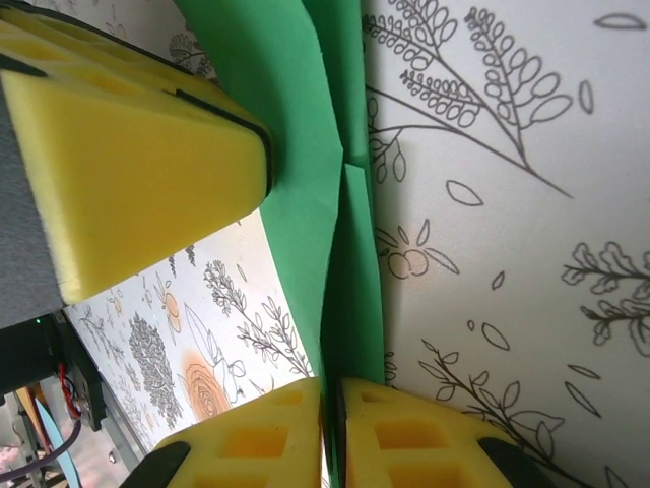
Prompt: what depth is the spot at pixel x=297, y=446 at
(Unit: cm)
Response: 6.1 cm

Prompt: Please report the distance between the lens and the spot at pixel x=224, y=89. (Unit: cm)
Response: 9.5 cm

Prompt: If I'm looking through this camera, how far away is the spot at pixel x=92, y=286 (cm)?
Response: 6.3 cm

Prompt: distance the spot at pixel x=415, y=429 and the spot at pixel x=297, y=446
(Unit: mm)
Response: 23 mm

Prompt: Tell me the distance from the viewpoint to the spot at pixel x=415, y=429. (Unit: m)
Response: 0.071 m

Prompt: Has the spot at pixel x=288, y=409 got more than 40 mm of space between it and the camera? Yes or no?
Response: yes

